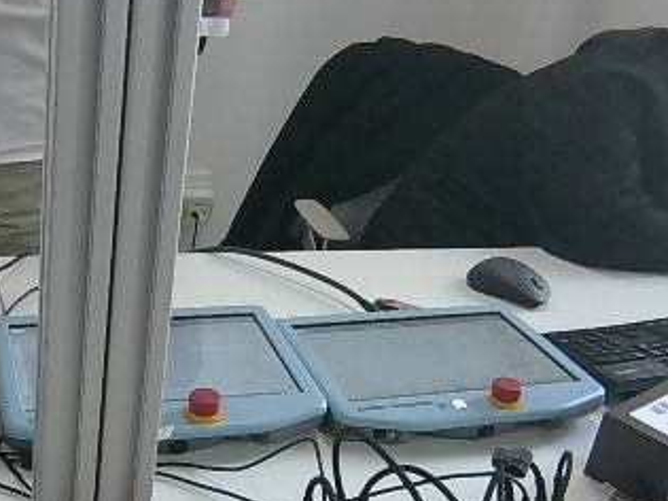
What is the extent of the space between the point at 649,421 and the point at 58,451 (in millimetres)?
606

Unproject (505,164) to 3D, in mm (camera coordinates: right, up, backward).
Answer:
(269, 133, -1622)

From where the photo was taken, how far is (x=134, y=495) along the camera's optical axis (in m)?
0.513

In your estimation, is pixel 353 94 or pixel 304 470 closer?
pixel 304 470

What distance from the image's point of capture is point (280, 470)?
845mm

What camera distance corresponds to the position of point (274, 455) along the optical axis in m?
0.867

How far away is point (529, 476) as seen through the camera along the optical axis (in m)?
0.854

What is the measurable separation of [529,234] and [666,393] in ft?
2.062

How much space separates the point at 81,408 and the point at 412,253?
0.944 m

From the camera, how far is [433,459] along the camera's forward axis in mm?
908

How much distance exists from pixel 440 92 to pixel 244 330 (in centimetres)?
103.8

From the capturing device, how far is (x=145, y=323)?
477 millimetres

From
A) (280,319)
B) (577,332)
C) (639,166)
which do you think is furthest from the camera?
(639,166)

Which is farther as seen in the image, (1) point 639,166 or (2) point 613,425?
(1) point 639,166

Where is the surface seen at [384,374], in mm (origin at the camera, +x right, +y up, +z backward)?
(51, -125, -995)

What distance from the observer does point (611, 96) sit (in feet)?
5.054

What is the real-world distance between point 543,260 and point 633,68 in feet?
1.111

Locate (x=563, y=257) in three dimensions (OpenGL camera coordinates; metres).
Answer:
(0.331, -0.013, -1.485)

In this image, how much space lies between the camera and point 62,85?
16.44 inches

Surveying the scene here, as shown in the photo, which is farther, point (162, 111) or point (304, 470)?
point (304, 470)

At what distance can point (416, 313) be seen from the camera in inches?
44.81

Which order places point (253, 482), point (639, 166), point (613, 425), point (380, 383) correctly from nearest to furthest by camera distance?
point (253, 482), point (613, 425), point (380, 383), point (639, 166)

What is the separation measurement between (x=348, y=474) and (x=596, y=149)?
80.7cm
